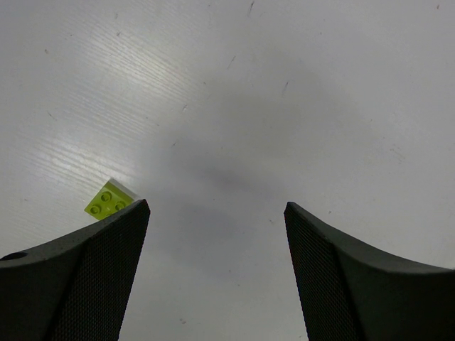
Q: Where is the yellow-green lego left-right relative to the gripper fingers, and how far? In cm, please.
A: left: 10.6cm
Q: Tell me how much farther the gripper must advance to line up with the yellow-green lego. In cm, please.
A: approx. 6.7cm
